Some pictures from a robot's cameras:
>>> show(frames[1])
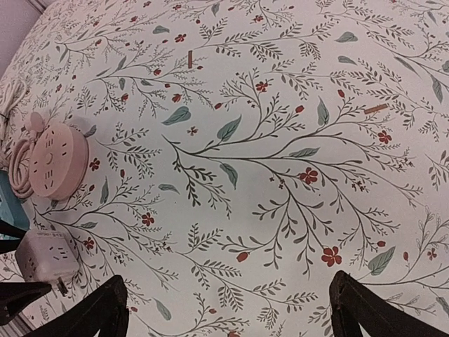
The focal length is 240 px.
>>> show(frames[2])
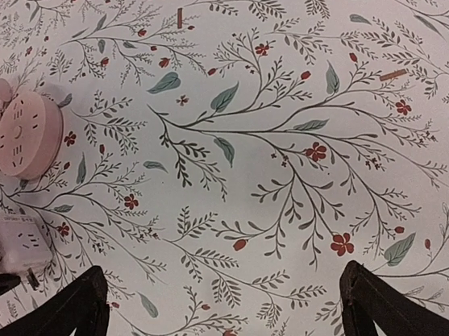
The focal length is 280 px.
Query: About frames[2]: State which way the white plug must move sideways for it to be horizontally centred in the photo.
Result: right
